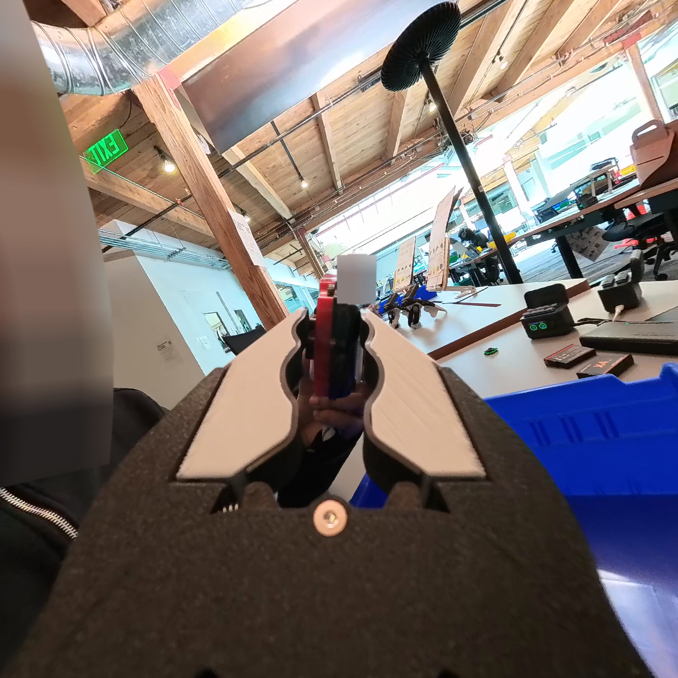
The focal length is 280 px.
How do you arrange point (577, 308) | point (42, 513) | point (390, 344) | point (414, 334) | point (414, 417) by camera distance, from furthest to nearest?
point (414, 334), point (577, 308), point (42, 513), point (390, 344), point (414, 417)

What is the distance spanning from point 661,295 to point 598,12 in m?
7.261

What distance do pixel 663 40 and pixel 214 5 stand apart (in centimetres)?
731.9

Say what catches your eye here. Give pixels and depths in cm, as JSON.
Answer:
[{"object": "black pole lamp", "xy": [422, 47], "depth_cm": 135.5}]

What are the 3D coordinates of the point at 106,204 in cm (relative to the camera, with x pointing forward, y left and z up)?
(333.4, 272.5, 157.1)

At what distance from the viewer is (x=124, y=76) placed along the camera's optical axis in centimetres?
159.6

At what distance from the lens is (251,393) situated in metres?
0.085

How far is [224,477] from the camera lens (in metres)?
0.063

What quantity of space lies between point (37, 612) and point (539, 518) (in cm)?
34.5

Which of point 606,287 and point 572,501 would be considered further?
point 606,287

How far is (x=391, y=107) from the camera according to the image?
4.509 metres

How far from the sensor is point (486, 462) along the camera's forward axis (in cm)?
6.6

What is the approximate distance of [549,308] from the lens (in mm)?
555

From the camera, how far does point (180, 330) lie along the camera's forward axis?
13.080 feet

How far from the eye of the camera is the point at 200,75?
204.1cm

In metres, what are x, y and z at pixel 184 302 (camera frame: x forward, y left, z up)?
(4.378, 2.383, 0.563)

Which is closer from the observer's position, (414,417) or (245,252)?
(414,417)
